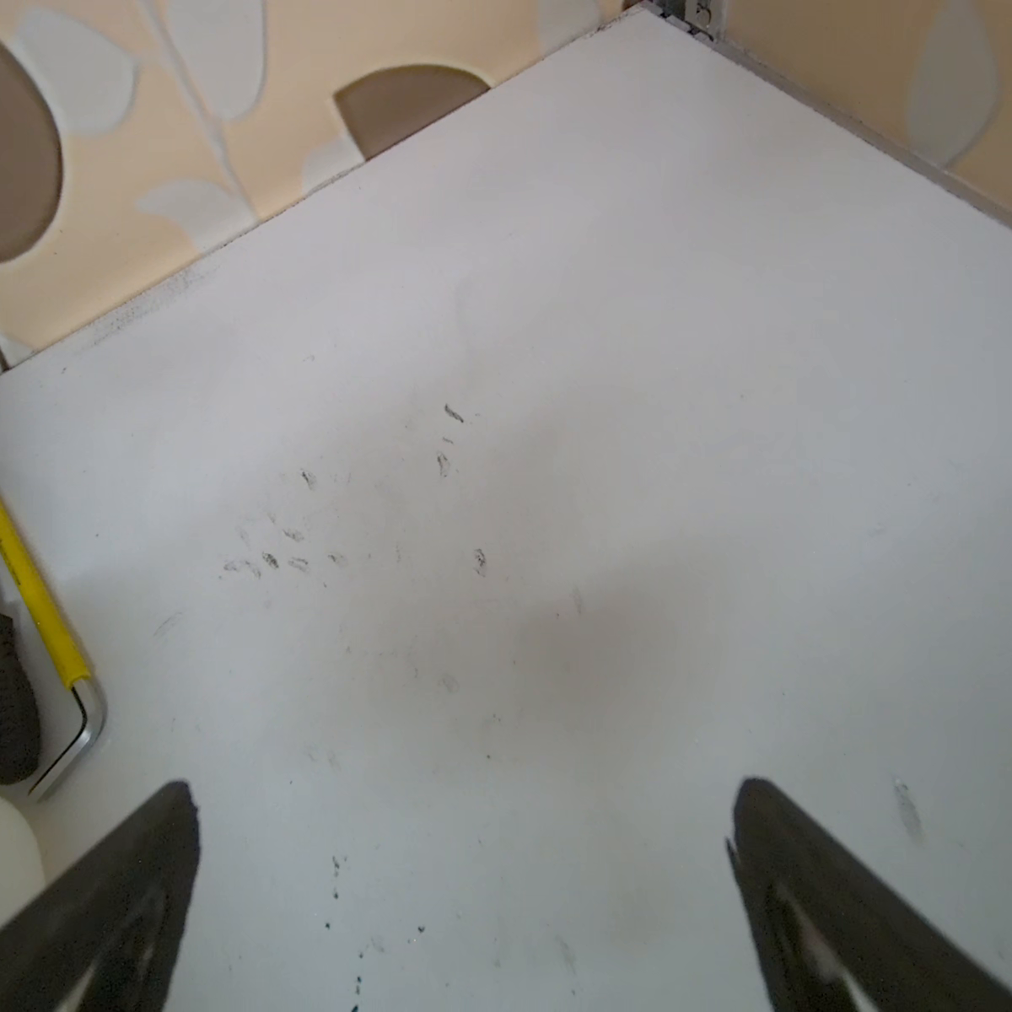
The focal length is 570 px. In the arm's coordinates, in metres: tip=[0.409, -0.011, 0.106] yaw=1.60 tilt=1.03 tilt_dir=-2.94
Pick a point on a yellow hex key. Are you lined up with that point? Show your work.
Yellow hex key: pixel (30, 587)
Spot straight below the gripper: (540, 839)
Gap right in the picture ≈ -0.223 m
Gap up in the picture ≈ 0.091 m
Picture right, in the arm's axes = (cos(yaw), sin(yaw)) = (cos(1.60), sin(1.60)) = (-0.029, 1.000)
Picture up, in the arm's axes = (-sin(yaw), cos(yaw)) = (-1.000, -0.029)
Move = gap right · picture right + gap up · picture up = -0.223 · (-0.029, 1.000) + 0.091 · (-1.000, -0.029) = (-0.085, -0.226) m
New position = tip + move = (0.409, -0.011) + (-0.085, -0.226) = (0.324, -0.237) m
Distance to move = √((-0.085)² + (-0.226)²) = 0.241 m
Lined up (within 0.02 m)? 0.241 ≥ 0.02, so no
